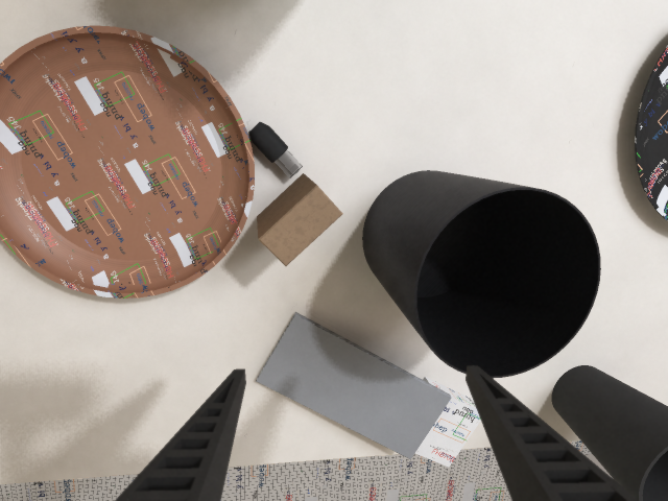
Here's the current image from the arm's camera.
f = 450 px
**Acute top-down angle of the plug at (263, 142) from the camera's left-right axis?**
Approximately 48°

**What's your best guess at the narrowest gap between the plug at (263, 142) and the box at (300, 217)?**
Approximately 0.5 cm

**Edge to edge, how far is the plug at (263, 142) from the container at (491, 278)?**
Approximately 5.7 cm

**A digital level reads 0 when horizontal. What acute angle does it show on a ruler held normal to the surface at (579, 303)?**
Approximately 0°

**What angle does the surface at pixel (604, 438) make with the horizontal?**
Approximately 84°

